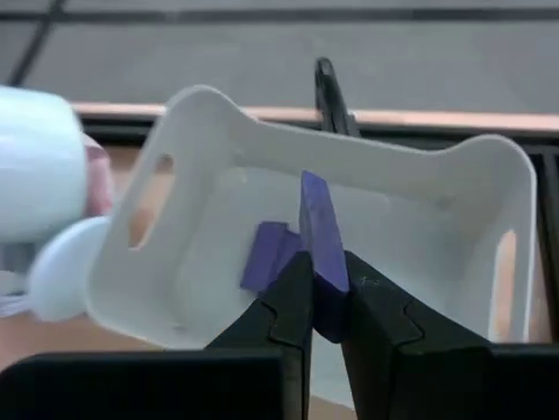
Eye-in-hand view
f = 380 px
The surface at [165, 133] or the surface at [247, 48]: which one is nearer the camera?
the surface at [165, 133]
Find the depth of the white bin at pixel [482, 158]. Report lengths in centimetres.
about 19.5 centimeters
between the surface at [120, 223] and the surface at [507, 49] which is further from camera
the surface at [507, 49]
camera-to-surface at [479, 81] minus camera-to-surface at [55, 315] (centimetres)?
about 100.3 centimeters
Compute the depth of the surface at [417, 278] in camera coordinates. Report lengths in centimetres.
about 23.7 centimeters
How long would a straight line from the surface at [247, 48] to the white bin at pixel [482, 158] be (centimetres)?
about 141.0 centimeters
